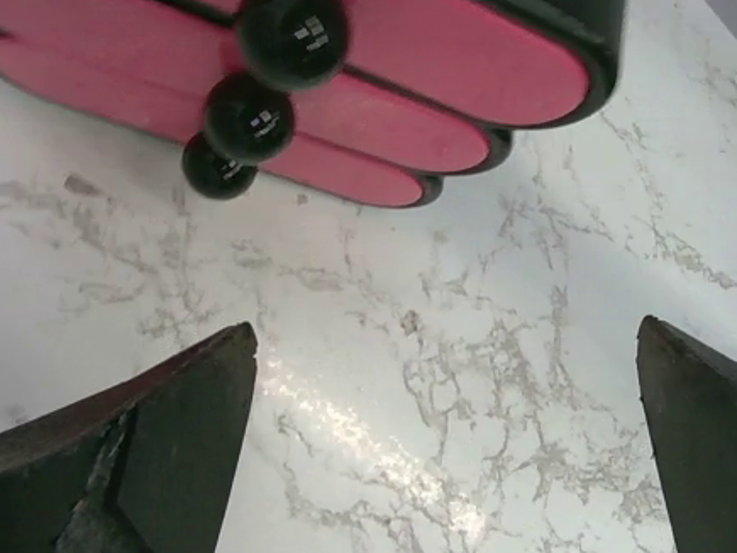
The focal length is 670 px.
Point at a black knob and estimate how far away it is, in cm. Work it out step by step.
Position in the image: (293, 22)
Opposite edges: (241, 49), (344, 14)
Apparent size = √((344 - 241)² + (49 - 14)²) = 109 px
Actual size ≈ 2.8 cm
Distance from the camera = focal length · actual size / apparent size = 670 · 2.8 / 109 = 17.2 cm
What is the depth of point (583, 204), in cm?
41.4
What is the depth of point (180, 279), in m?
0.29
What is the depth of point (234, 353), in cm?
13.5
